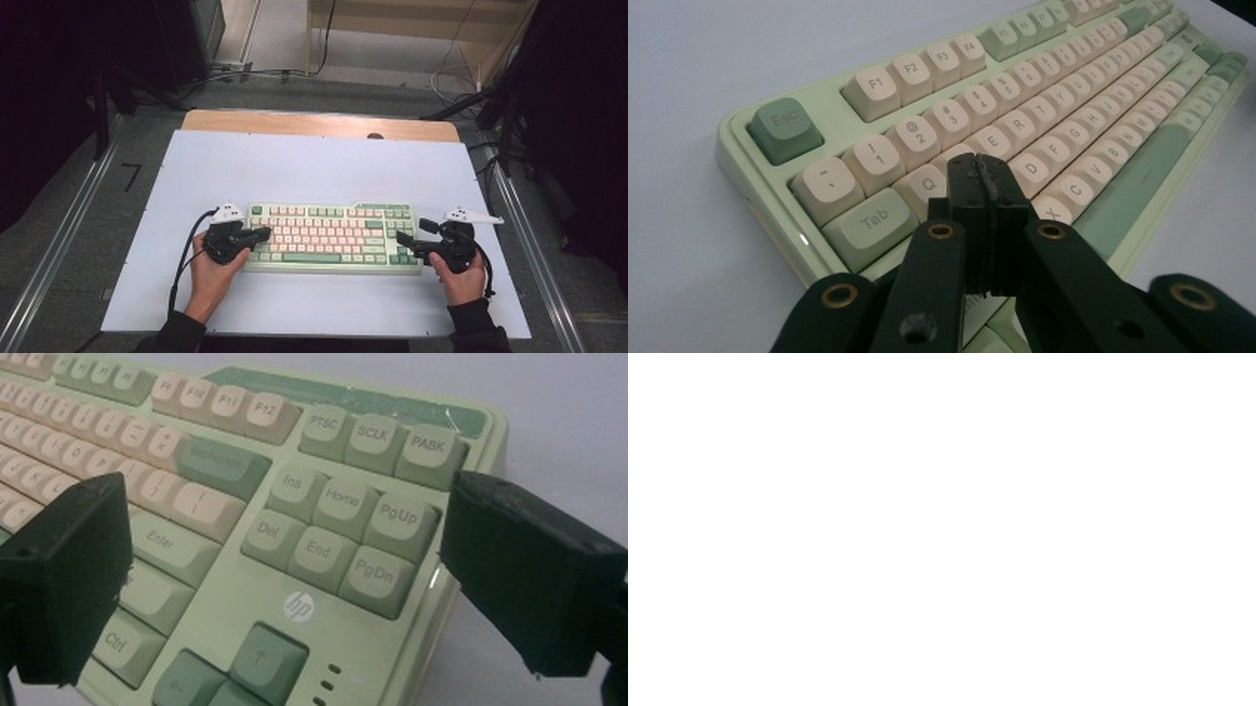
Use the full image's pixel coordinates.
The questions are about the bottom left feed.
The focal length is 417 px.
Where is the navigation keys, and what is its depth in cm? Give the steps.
Position in the image: (336, 527)
Opposite edges: (335, 531), (355, 482)
Apparent span = √((355 - 335)² + (531 - 482)²) = 53 px
True span ≈ 1.8 cm
Distance from the camera = focal length × true span / apparent span = 417 × 1.8 / 53 = 14.2 cm
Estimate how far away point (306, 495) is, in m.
0.141
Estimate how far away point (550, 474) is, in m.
0.159
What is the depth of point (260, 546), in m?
0.141
